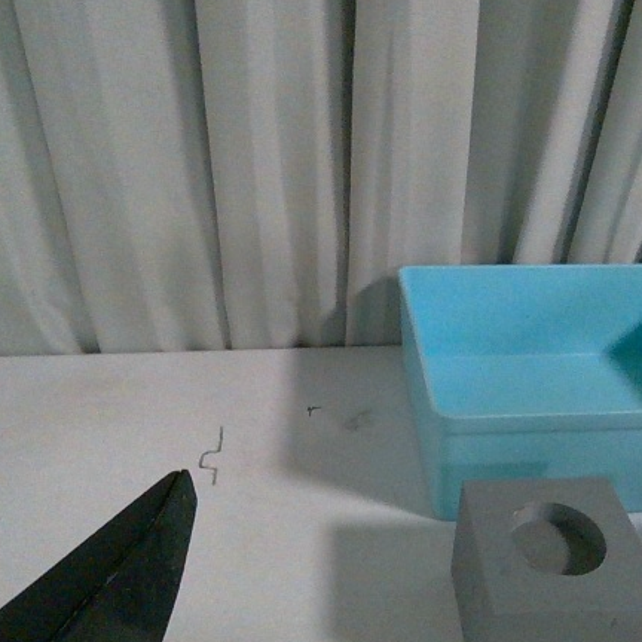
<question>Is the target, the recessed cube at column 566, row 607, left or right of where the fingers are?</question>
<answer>Right.</answer>
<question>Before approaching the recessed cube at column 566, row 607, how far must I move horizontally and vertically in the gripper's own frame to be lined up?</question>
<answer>Right: 86 millimeters, then down: 177 millimeters.</answer>
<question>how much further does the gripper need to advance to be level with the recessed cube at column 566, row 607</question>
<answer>106 millimeters.</answer>
